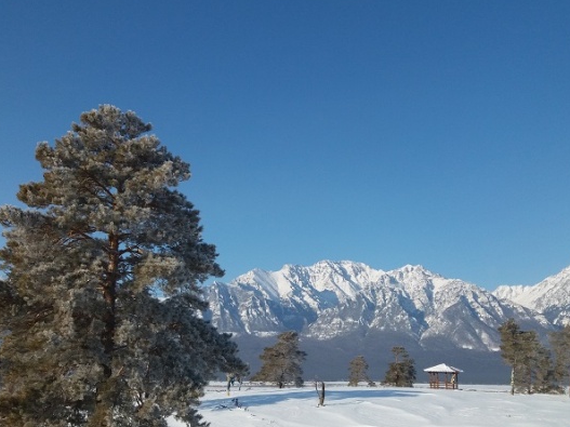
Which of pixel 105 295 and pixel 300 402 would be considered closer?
pixel 105 295

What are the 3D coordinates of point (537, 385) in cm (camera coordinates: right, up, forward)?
(3557, -2429, 6814)

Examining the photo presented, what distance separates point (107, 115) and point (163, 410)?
8.76 metres

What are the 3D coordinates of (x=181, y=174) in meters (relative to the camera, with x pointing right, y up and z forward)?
(-3.09, 1.14, 14.85)

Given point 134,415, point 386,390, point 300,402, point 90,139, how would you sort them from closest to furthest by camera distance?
1. point 134,415
2. point 90,139
3. point 300,402
4. point 386,390

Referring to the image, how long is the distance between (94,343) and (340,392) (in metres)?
38.5

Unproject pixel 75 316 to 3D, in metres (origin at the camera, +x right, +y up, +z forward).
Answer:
(-5.64, -2.77, 13.25)

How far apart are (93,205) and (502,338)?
6388 centimetres

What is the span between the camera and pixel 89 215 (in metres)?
13.6

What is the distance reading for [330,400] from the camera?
135 ft

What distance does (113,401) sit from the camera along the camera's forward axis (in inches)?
484

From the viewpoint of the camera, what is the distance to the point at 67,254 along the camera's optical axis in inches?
532

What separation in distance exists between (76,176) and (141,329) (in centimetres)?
477

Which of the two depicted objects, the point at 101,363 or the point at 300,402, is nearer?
the point at 101,363

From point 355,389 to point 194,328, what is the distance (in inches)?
1685

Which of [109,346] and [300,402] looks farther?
[300,402]

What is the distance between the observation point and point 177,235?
14.2 m

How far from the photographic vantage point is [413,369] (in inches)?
3069

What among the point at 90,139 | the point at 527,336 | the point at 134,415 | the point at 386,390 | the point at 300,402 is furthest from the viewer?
the point at 527,336

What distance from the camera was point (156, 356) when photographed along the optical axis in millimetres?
13598

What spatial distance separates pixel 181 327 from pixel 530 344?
59850 millimetres

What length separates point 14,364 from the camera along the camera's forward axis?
514 inches

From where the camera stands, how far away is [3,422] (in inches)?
484
